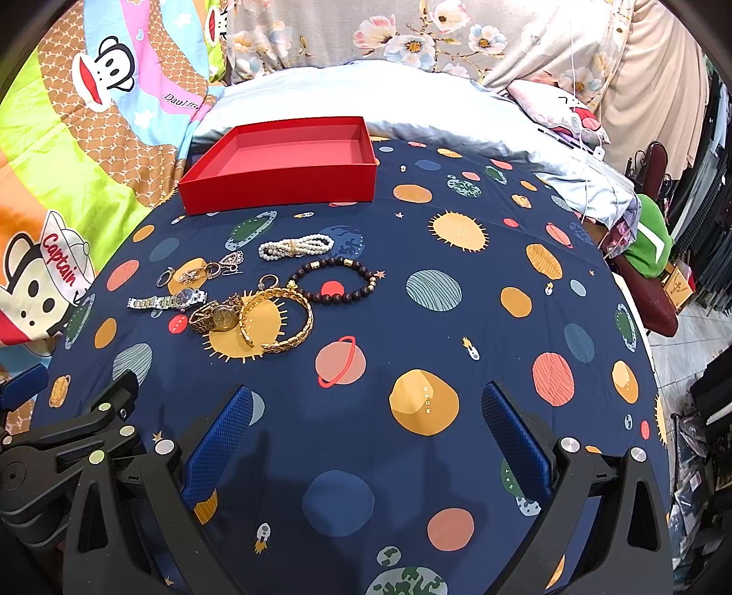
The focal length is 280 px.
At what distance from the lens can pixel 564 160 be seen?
0.494m

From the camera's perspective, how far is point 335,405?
0.174 meters

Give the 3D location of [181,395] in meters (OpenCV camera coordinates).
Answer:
(-0.134, 0.063, 0.165)

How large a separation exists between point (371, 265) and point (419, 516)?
0.204 m

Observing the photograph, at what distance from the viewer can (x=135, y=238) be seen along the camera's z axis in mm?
272

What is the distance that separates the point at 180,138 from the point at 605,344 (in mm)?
750

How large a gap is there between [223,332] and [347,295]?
4.08 inches

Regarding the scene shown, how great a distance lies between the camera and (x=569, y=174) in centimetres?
48.2

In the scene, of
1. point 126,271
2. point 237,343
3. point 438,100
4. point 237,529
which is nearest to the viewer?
point 237,529

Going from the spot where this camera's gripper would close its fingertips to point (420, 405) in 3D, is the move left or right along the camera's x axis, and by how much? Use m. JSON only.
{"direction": "right", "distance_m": 0.034}

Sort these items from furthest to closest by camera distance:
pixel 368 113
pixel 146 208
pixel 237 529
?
pixel 368 113 → pixel 146 208 → pixel 237 529

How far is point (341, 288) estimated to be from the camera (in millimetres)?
236

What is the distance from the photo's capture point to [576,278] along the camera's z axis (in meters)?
0.268

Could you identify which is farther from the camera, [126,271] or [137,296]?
[126,271]

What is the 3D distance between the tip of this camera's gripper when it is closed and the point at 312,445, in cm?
6.5

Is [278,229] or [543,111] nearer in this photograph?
[278,229]

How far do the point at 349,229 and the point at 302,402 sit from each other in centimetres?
18.0

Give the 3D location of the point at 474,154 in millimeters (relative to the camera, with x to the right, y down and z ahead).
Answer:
(216, -310, 483)

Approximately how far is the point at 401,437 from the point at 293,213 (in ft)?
0.818

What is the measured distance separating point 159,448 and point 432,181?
15.94 inches

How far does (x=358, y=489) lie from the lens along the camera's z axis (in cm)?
14.2

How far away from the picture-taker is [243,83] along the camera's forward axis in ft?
2.379

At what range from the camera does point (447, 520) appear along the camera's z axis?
130 millimetres

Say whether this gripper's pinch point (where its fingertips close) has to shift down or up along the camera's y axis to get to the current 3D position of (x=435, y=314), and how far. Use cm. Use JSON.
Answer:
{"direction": "up", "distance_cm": 3.1}

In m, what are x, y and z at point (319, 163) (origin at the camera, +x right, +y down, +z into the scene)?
(-0.073, -0.218, 0.384)

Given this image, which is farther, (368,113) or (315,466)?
(368,113)

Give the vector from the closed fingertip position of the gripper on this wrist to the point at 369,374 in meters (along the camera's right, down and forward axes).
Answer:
(0.001, 0.008, 0.060)
